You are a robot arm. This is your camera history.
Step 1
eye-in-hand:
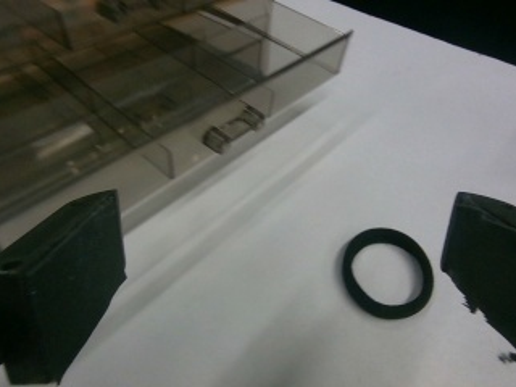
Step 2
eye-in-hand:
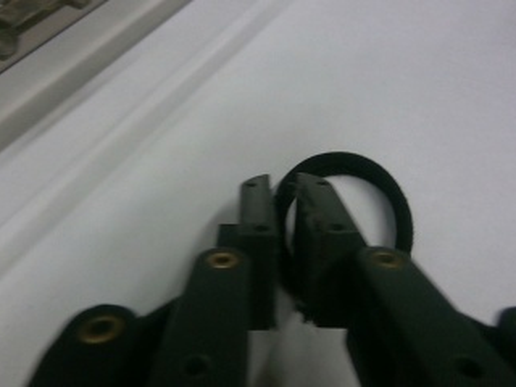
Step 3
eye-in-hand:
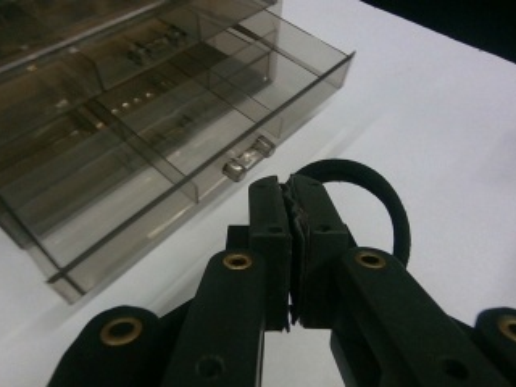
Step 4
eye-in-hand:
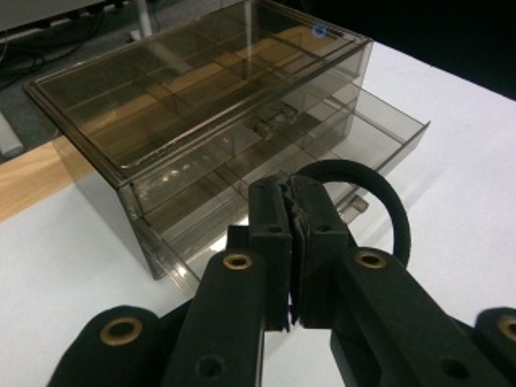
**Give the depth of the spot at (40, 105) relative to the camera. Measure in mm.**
approx. 221 millimetres

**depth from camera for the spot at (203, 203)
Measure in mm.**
approx. 238 millimetres

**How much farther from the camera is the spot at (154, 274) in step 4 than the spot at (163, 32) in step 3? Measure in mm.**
52 millimetres

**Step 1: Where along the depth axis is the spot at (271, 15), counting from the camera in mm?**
approx. 252 millimetres

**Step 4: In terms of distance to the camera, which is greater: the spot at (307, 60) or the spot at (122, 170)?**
the spot at (307, 60)

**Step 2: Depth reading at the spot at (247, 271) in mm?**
approx. 66 millimetres

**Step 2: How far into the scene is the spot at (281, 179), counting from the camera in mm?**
approx. 112 millimetres

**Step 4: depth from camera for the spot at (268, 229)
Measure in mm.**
approx. 82 millimetres

